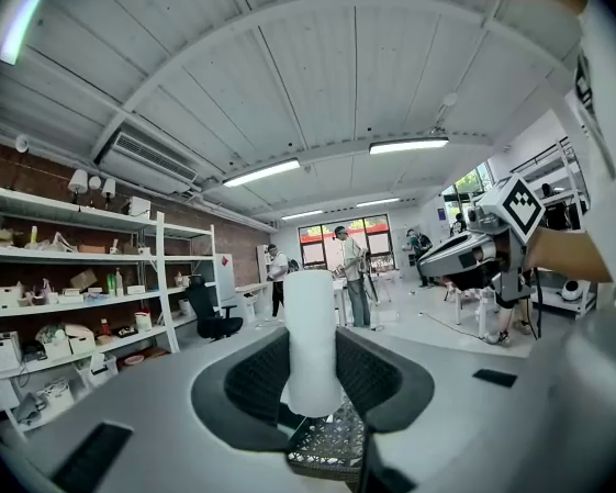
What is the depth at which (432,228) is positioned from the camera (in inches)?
185.70

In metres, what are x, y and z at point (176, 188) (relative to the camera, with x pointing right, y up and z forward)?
(-2.059, 0.902, 2.121)

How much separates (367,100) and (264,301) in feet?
14.948

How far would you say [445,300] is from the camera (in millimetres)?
2550

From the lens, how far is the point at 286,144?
2.129 m

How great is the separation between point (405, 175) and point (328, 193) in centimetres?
193.9

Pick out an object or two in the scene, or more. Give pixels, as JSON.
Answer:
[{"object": "cylinder", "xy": [312, 326]}]

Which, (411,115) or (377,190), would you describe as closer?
(411,115)

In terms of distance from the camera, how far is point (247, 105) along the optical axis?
1.390 meters

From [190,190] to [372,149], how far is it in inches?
114.97

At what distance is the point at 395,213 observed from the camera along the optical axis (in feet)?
16.118

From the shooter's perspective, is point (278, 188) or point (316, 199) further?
point (316, 199)

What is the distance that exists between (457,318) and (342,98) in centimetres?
310.7

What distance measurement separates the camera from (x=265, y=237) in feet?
17.376

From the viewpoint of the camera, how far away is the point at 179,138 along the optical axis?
5.152 feet

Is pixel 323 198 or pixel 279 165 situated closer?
pixel 279 165

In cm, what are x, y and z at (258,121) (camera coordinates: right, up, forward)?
(-59.4, 147.4, 163.6)

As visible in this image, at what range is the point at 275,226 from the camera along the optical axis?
5259 mm
